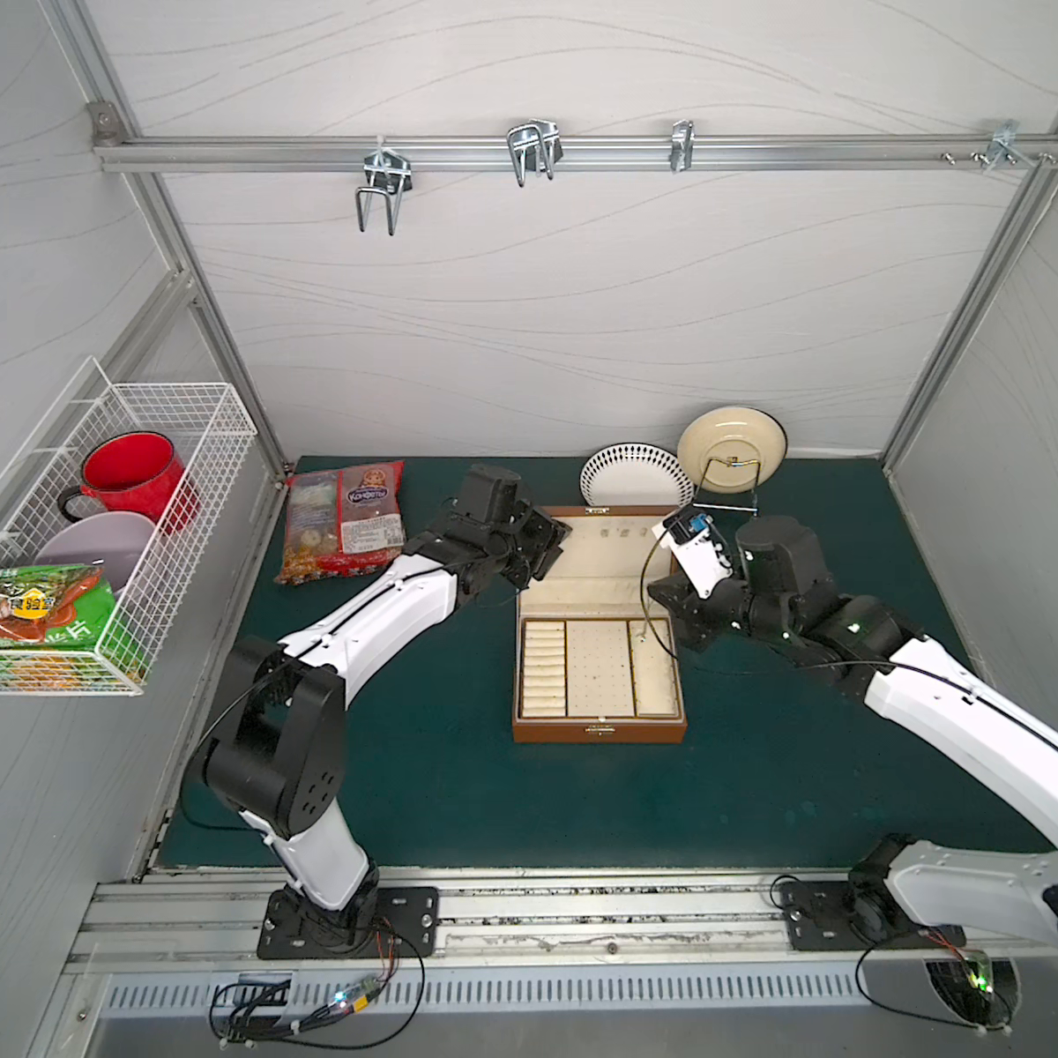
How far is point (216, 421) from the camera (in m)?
0.729
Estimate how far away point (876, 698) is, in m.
0.524
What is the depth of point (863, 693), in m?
0.536
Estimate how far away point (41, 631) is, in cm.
54.4
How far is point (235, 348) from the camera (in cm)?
106.0
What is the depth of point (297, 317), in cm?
102.1
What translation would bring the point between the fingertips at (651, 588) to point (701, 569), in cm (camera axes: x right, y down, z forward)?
3.8, -3.1, -9.9
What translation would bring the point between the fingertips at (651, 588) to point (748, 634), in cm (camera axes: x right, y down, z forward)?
8.3, 3.4, -11.5
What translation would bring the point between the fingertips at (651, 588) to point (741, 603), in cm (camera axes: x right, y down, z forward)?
7.2, 0.1, -12.8
